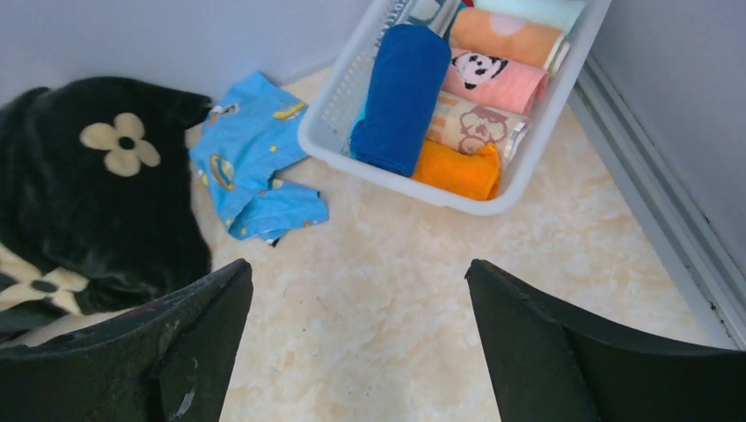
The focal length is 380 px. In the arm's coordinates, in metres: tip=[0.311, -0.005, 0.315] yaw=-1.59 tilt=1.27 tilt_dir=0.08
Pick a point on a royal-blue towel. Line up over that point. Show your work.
Royal-blue towel: at (410, 66)
Going straight down, the gripper lands at: (448, 332)
Gap right in the image ≈ -0.009 m
Gap up in the image ≈ 0.268 m
Image right, in the arm's axes = (cos(yaw), sin(yaw)) = (cos(-1.59), sin(-1.59)) = (-0.019, -1.000)
Image up, in the arm's axes = (-sin(yaw), cos(yaw)) = (1.000, -0.019)
Move = gap right × image right + gap up × image up = -0.009 × (-0.019, -1.000) + 0.268 × (1.000, -0.019) = (0.268, 0.004) m
Goal = tip + move = (0.311, -0.005) + (0.268, 0.004) = (0.579, -0.001) m
Length of the move = √(0.268² + 0.004²) = 0.268 m
Lined up before the move (within 0.02 m)? 0.268 ≥ 0.02, so no
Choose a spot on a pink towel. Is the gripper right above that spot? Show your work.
Pink towel: at (500, 83)
Going straight down, the gripper lands at: (448, 332)
Gap right in the image ≈ 0.085 m
Gap up in the image ≈ 0.260 m
Image right, in the arm's axes = (cos(yaw), sin(yaw)) = (cos(-1.59), sin(-1.59)) = (-0.019, -1.000)
Image up, in the arm's axes = (-sin(yaw), cos(yaw)) = (1.000, -0.019)
Move = gap right × image right + gap up × image up = 0.085 × (-0.019, -1.000) + 0.260 × (1.000, -0.019) = (0.258, -0.090) m
Goal = tip + move = (0.311, -0.005) + (0.258, -0.090) = (0.569, -0.095) m
Length of the move = √(0.258² + (-0.090)²) = 0.273 m
Lined up (within 0.02 m)? 0.273 ≥ 0.02, so no
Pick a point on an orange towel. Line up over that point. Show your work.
Orange towel: at (495, 34)
Going straight down, the gripper lands at: (448, 332)
Gap right in the image ≈ 0.085 m
Gap up in the image ≈ 0.305 m
Image right, in the arm's axes = (cos(yaw), sin(yaw)) = (cos(-1.59), sin(-1.59)) = (-0.019, -1.000)
Image up, in the arm's axes = (-sin(yaw), cos(yaw)) = (1.000, -0.019)
Move = gap right × image right + gap up × image up = 0.085 × (-0.019, -1.000) + 0.305 × (1.000, -0.019) = (0.303, -0.091) m
Goal = tip + move = (0.311, -0.005) + (0.303, -0.091) = (0.614, -0.096) m
Length of the move = √(0.303² + (-0.091)²) = 0.316 m
Lined up before the move (within 0.02 m)? 0.316 ≥ 0.02, so no
